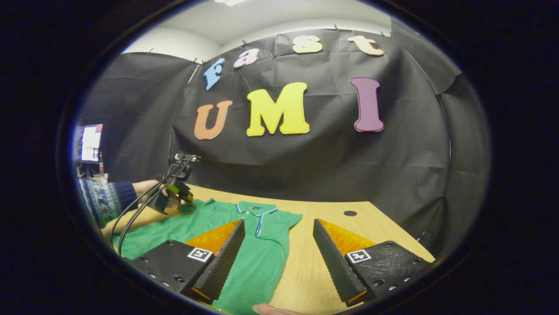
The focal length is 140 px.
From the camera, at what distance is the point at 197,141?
2.738ft

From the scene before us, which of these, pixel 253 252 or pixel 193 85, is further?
pixel 193 85

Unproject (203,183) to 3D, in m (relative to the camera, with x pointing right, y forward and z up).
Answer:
(-0.540, 0.854, -0.172)

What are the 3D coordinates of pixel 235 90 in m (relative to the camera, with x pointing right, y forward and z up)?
(-0.309, 0.785, 0.543)

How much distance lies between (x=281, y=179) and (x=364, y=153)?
43.0 centimetres

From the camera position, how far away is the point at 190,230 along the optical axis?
302 millimetres

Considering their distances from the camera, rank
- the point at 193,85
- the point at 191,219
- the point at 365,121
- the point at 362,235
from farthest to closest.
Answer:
the point at 193,85, the point at 365,121, the point at 191,219, the point at 362,235

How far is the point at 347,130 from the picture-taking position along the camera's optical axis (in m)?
0.56

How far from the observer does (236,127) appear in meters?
0.76

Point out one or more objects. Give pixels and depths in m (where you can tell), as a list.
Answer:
- green polo shirt [257, 253]: 0.253 m
- lit monitor [89, 143]
- patterned knit sleeve cuff [102, 199]

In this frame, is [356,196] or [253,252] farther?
[356,196]

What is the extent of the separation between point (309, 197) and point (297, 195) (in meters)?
0.06

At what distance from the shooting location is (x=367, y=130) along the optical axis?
20.52 inches

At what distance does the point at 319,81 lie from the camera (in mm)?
586

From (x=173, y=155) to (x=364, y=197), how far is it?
1.35 meters

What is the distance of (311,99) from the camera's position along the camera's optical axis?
610mm

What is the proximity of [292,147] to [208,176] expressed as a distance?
0.59m

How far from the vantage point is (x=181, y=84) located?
881 mm
